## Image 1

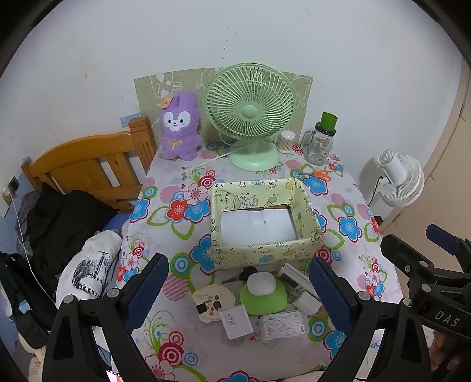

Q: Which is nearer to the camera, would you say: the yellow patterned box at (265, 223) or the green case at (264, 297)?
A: Closer: the green case
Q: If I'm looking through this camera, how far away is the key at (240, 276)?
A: That's 0.350 m.
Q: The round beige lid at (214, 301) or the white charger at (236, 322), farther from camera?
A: The round beige lid, by depth.
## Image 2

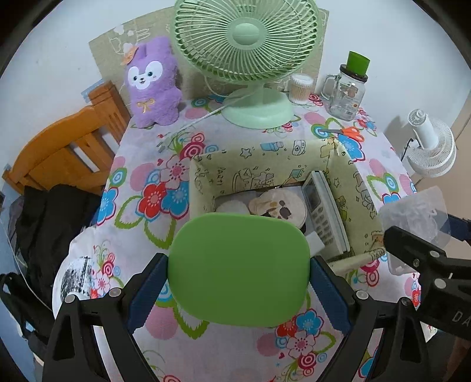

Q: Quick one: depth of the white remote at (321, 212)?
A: Maybe 0.226 m.
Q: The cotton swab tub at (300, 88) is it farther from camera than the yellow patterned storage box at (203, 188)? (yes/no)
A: yes
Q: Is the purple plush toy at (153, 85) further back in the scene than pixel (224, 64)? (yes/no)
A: yes
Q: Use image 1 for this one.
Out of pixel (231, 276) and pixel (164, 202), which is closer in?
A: Pixel (231, 276) is nearer.
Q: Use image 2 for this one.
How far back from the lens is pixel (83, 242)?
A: Approximately 0.418 m.
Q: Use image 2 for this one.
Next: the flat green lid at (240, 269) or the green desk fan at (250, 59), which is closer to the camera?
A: Closer: the flat green lid
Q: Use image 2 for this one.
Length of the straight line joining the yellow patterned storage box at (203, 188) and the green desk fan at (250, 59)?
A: Looks like 0.199 m.
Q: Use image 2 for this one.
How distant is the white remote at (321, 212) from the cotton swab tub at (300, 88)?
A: My estimate is 0.339 m.
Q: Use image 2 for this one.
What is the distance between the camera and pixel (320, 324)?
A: Roughly 0.194 m.
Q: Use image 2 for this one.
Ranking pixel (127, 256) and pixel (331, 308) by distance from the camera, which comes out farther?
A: Pixel (127, 256) sits farther back.
